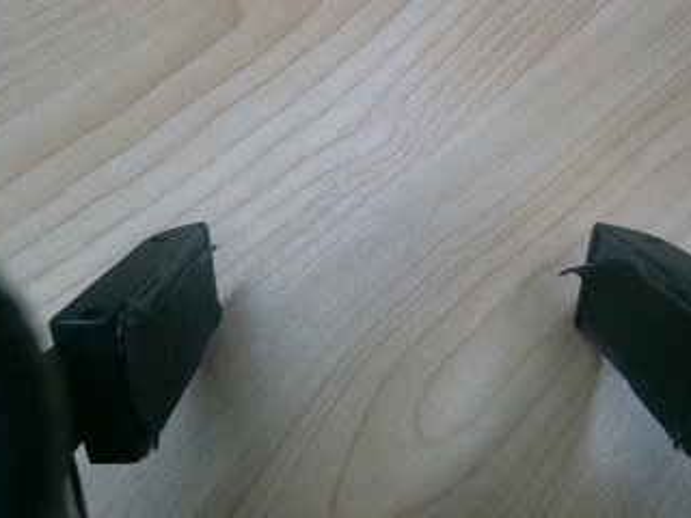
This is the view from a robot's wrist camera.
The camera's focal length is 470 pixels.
i need the depth for pixel [666, 87]
131 mm
If I drew a straight line from pixel [610, 292] to pixel [89, 178], how long would it be?
122 mm
What distance separates pixel [115, 126] from the camera?
129 mm
Work out how far pixel [657, 372] is from the camera's viewpoint.
68 mm
distance from camera to pixel [197, 404]?
97 mm
Report the depth value at pixel [417, 236].
112 mm
